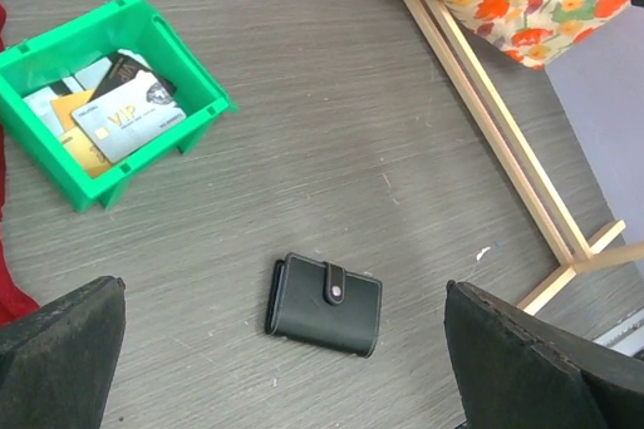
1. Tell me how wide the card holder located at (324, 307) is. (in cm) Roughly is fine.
8 cm
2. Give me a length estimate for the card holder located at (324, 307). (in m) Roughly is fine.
0.11 m
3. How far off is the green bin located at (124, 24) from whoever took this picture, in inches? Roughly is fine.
18 in
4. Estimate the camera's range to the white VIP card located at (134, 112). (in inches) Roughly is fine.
18 in
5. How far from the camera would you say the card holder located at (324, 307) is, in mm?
494 mm
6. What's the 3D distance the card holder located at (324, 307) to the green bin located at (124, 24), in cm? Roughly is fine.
30 cm
